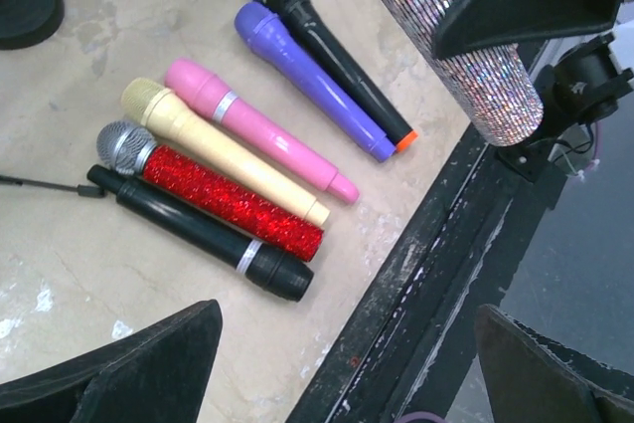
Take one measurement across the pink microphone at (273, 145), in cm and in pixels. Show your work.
Actual size: about 23.1 cm
Endpoints: (171, 67), (349, 203)
Size in the image = sqrt((349 - 171)^2 + (203 - 67)^2) = 224 px
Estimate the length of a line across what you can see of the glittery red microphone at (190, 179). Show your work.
Actual size: about 22.8 cm
Endpoints: (99, 134), (319, 244)
Size in the image = sqrt((319 - 99)^2 + (244 - 134)^2) = 246 px
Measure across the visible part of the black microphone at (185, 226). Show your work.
Actual size: about 23.2 cm
Endpoints: (88, 177), (307, 287)
Size in the image = sqrt((307 - 88)^2 + (287 - 177)^2) = 245 px
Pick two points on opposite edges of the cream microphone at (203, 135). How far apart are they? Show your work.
Actual size: about 23.2 cm
Endpoints: (125, 88), (329, 213)
Size in the image = sqrt((329 - 125)^2 + (213 - 88)^2) = 239 px
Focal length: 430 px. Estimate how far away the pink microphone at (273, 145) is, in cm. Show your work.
Distance = focal length * actual size / size in the image = 430 * 23.1 / 224 = 44.3 cm
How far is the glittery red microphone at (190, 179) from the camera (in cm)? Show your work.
Distance = focal length * actual size / size in the image = 430 * 22.8 / 246 = 39.9 cm
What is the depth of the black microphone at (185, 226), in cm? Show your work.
Distance = focal length * actual size / size in the image = 430 * 23.2 / 245 = 40.7 cm
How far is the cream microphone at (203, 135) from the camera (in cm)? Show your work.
Distance = focal length * actual size / size in the image = 430 * 23.2 / 239 = 41.7 cm
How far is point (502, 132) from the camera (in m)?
0.24
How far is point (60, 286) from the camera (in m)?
0.39
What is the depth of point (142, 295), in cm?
41.0
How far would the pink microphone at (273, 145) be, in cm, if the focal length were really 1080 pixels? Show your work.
Distance = focal length * actual size / size in the image = 1080 * 23.1 / 224 = 111.4 cm
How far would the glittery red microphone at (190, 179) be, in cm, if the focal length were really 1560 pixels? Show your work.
Distance = focal length * actual size / size in the image = 1560 * 22.8 / 246 = 144.6 cm
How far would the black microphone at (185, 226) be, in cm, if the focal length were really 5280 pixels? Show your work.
Distance = focal length * actual size / size in the image = 5280 * 23.2 / 245 = 500.0 cm
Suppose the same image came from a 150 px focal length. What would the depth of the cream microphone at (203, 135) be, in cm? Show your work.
Distance = focal length * actual size / size in the image = 150 * 23.2 / 239 = 14.6 cm
